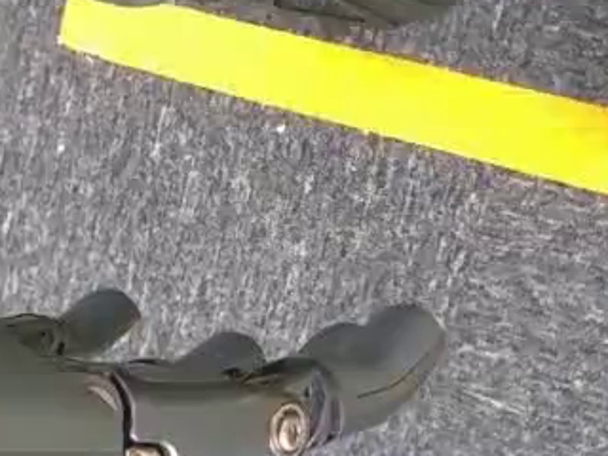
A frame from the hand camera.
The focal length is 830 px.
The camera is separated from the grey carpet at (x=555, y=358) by 0.66 m.
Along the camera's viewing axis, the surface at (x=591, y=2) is 0.62 m out.
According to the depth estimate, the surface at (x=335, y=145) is 0.68 m from the camera.
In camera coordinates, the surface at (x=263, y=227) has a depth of 0.71 m.
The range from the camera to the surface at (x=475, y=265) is 0.66 m.
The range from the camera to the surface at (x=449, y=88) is 0.65 m.
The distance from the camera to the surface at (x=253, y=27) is 0.69 m.
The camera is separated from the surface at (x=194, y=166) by 0.72 m.
